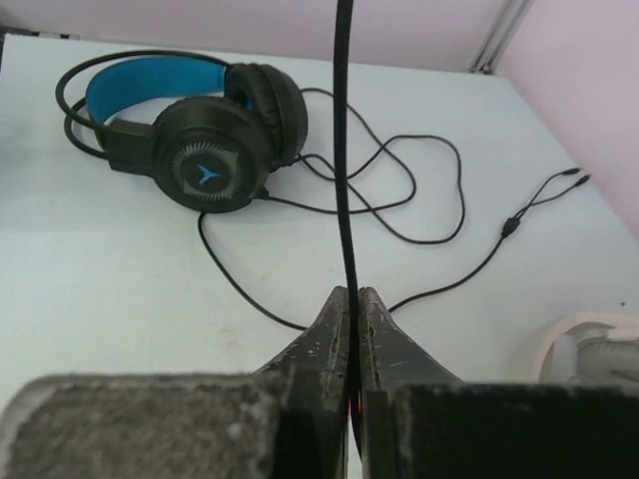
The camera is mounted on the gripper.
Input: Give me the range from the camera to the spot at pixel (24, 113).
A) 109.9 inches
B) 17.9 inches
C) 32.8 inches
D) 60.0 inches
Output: B
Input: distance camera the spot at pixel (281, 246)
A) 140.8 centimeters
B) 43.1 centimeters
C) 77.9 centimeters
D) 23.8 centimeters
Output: B
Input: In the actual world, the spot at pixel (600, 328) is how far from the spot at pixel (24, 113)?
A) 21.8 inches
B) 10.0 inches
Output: A
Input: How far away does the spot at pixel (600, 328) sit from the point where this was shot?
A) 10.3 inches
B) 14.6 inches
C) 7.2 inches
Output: B
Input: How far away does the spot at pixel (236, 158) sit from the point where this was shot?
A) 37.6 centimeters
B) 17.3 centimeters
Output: A
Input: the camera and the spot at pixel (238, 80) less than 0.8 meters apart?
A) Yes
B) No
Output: A
